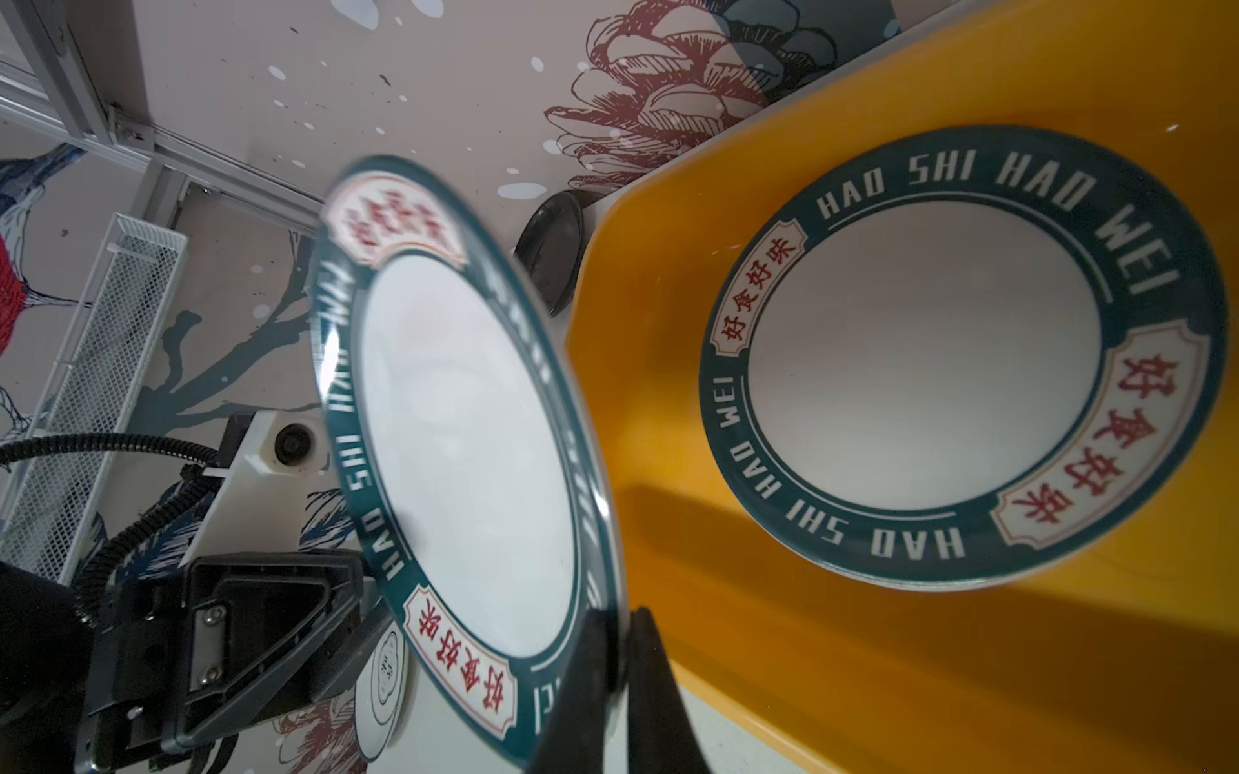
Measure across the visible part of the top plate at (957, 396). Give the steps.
Actual span ≈ 17.2 cm
Opposite edges: (872, 151), (1054, 560)
Span in the image = √((1054 - 872)² + (560 - 151)²) = 448 px
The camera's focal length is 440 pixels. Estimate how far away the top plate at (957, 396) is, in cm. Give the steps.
Depth = focal length · actual span / span in the image = 440 · 17.2 / 448 = 16.9 cm
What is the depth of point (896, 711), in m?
0.165
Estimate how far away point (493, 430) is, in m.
0.129
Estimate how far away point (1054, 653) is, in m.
0.156
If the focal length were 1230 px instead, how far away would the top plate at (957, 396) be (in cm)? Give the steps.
Depth = focal length · actual span / span in the image = 1230 · 17.2 / 448 = 47.2 cm
